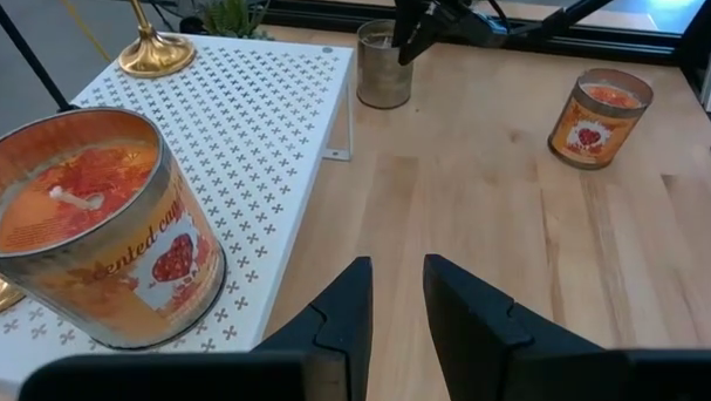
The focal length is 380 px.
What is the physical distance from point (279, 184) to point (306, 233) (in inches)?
5.84

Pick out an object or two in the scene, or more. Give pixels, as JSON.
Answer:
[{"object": "orange candle jar", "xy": [93, 226]}]

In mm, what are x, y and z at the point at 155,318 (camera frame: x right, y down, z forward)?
(-89, 52, 167)

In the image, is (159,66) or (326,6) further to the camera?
(326,6)

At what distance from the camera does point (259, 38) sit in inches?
19.63

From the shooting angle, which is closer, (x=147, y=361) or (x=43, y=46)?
(x=147, y=361)

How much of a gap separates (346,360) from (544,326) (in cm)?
3.5

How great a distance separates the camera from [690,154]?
1.533ft

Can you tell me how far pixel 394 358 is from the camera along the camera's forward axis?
12.37 inches

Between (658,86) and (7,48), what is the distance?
10.538ft

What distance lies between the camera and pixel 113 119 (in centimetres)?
16.7

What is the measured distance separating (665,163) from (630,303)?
22.1 cm

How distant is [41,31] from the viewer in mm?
2453

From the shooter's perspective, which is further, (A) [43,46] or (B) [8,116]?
(A) [43,46]

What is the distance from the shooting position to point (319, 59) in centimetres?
35.2

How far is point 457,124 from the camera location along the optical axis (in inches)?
19.79

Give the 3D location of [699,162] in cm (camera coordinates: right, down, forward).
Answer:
(42.4, -4.7, 45.8)

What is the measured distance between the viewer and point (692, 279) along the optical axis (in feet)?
1.172
